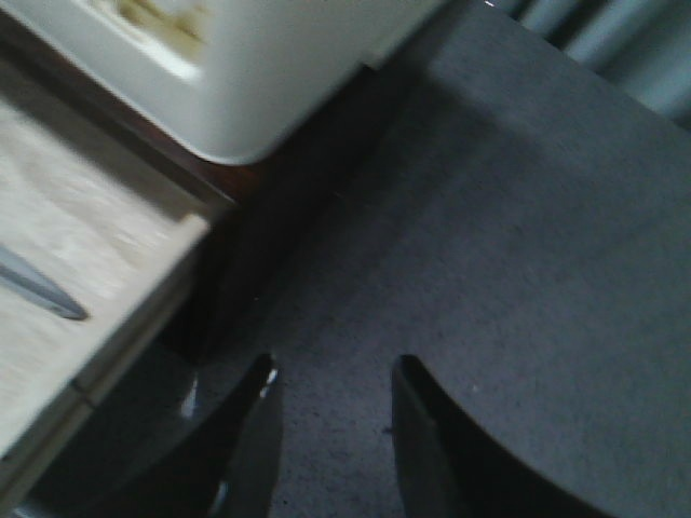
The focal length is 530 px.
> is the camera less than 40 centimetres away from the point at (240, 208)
Yes
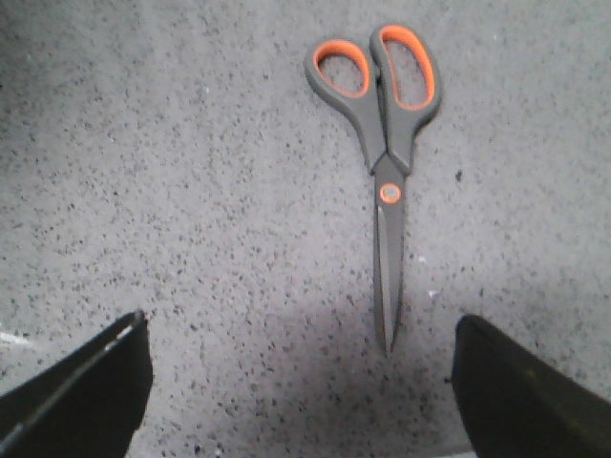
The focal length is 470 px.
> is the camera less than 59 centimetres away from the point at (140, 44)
Yes
